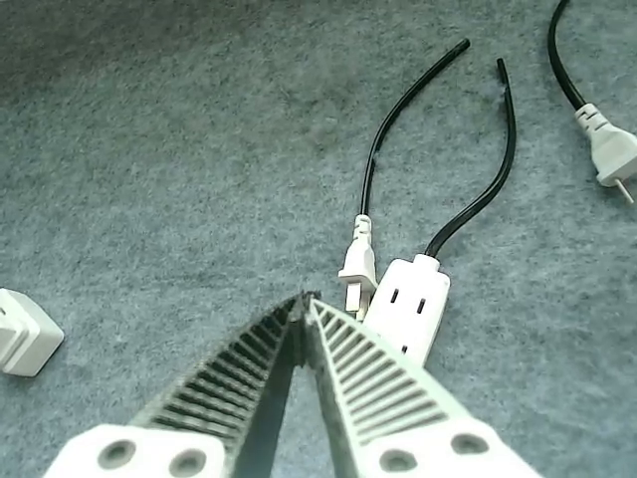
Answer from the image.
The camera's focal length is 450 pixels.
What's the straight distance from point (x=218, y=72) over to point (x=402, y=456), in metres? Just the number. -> 0.285
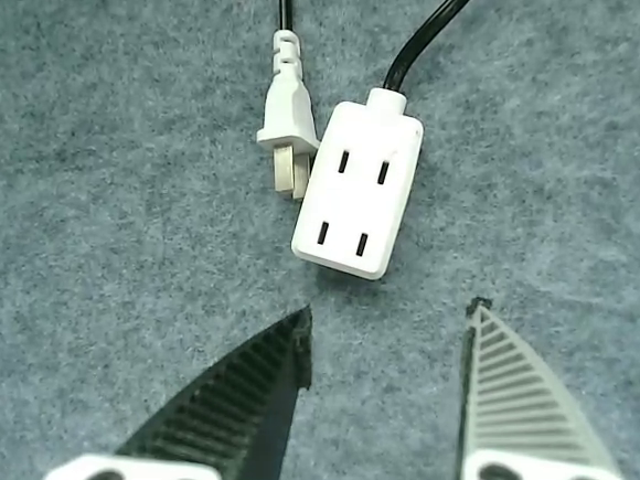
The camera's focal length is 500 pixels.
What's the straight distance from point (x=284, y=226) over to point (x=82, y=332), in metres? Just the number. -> 0.087
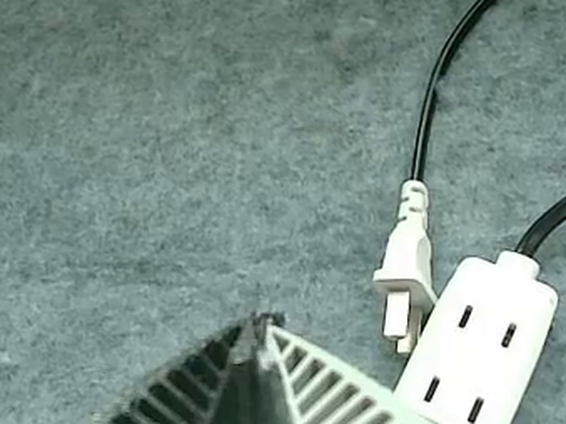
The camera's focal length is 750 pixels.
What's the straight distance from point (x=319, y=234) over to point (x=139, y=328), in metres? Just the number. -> 0.066
